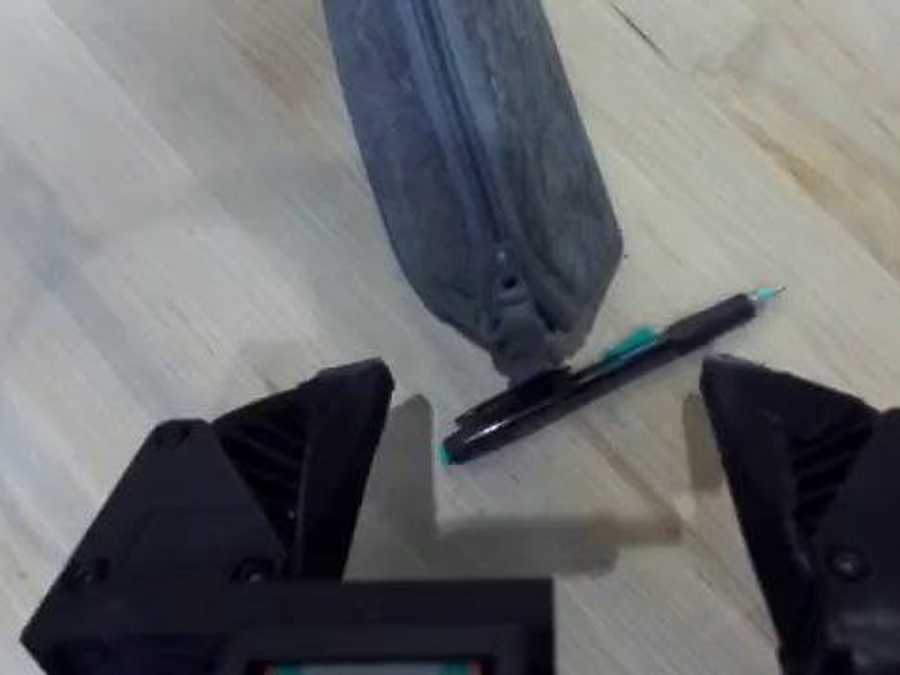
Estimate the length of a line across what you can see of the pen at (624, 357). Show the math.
True span ~ 13.8 cm
Edges: (443, 449), (765, 287)
Apparent span = sqrt((765 - 443)**2 + (449 - 287)**2) = 360 px
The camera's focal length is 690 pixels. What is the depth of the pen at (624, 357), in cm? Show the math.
Distance from the camera = focal length * true span / apparent span = 690 * 13.8 / 360 = 26.4 cm
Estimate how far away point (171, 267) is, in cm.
26.5
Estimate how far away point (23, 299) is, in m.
0.261
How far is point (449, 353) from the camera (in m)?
0.262
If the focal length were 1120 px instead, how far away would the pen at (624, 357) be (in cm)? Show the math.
Distance from the camera = focal length * true span / apparent span = 1120 * 13.8 / 360 = 42.9 cm
